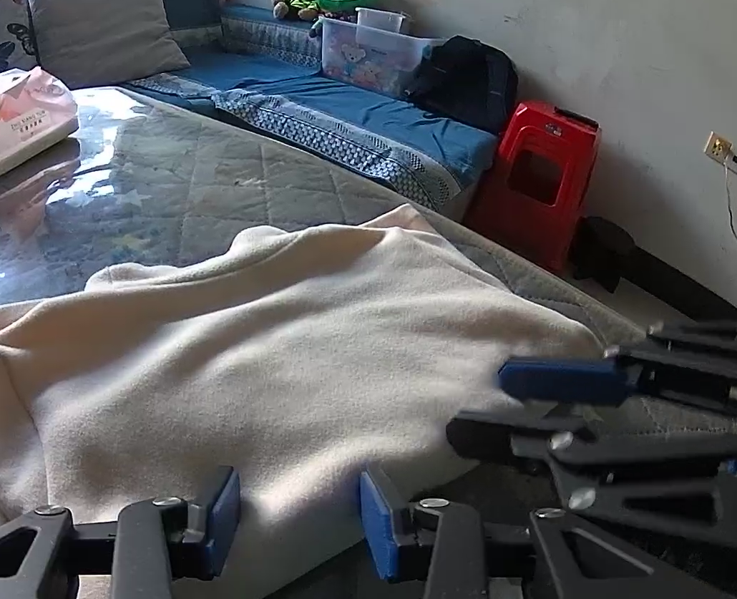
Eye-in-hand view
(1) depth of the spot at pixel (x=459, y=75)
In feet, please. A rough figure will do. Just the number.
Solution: 6
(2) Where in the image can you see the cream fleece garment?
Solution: (x=262, y=350)
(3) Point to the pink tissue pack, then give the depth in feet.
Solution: (x=4, y=128), 1 foot
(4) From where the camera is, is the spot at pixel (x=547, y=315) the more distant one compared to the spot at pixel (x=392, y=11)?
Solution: No
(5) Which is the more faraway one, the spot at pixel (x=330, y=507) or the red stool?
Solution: red stool
